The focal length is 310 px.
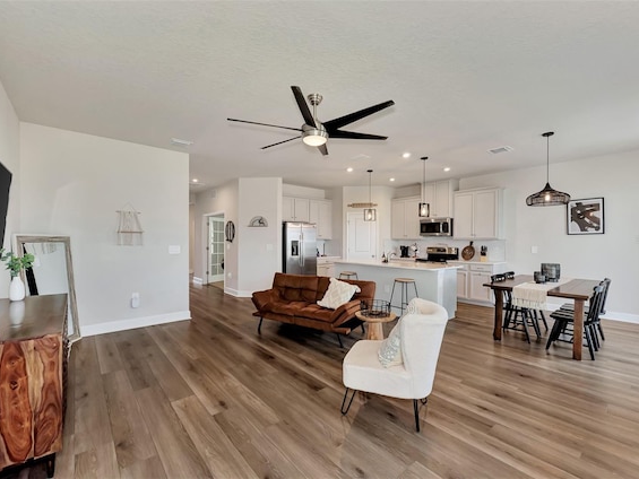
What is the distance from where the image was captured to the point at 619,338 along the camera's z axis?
13.9 feet

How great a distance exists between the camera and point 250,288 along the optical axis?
6.79 meters

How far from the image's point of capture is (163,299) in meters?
4.84

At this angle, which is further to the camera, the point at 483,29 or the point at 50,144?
the point at 50,144

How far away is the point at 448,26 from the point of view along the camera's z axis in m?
2.05

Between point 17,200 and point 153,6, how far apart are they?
3.26 metres

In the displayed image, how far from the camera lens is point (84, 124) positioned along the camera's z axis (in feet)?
12.2

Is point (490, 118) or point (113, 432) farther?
point (490, 118)

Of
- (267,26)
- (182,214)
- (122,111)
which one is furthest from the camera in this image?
(182,214)

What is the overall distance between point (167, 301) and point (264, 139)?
117 inches

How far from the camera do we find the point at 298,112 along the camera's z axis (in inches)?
132

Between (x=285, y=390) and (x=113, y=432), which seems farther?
(x=285, y=390)

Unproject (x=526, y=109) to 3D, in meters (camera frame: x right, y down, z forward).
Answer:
(2.21, -1.40, 3.33)

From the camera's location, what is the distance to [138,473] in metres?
1.76

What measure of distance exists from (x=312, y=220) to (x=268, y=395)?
5.68 metres

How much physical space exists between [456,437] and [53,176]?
519cm

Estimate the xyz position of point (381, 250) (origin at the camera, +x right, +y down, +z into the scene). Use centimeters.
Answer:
(161, 28, 801)

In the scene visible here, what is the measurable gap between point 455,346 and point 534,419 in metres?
1.57

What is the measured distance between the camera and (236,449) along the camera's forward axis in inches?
77.9

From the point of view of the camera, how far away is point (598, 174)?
17.4ft

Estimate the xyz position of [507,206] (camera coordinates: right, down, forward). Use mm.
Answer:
(3754, -669, 6227)

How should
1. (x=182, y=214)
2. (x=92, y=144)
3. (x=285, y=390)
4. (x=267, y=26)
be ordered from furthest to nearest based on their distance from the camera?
(x=182, y=214) > (x=92, y=144) > (x=285, y=390) > (x=267, y=26)

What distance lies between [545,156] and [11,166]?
7.43m
